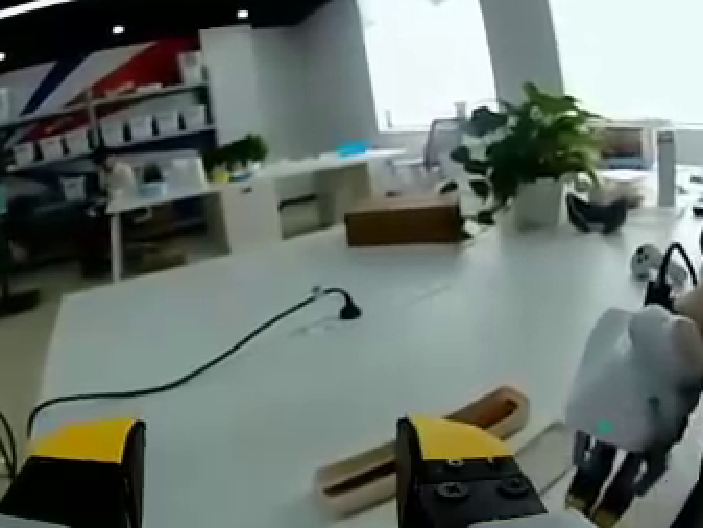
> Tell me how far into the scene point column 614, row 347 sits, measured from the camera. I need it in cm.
20.1 cm
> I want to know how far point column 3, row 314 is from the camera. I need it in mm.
3354 mm
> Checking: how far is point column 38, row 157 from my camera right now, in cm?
484.6 cm
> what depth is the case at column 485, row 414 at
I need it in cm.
45.9 cm
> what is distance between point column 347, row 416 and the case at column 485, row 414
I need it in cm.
16.1 cm
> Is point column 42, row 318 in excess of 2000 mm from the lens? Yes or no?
yes
